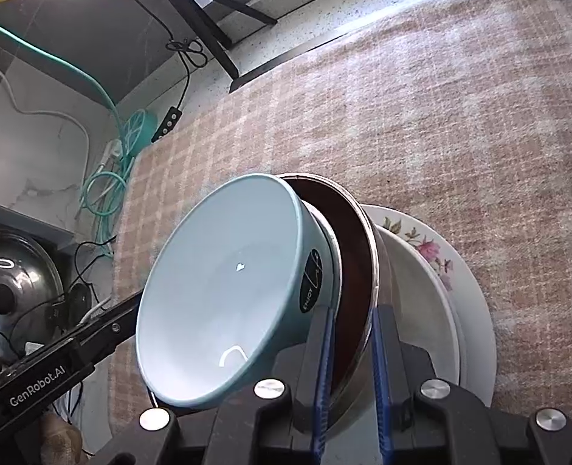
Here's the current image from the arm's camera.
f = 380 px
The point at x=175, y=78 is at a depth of 65.1cm.
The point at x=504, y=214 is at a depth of 20.3cm.
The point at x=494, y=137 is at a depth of 21.8cm.
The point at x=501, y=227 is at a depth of 20.3cm.
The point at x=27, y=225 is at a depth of 63.9cm.
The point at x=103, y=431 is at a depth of 51.5cm.
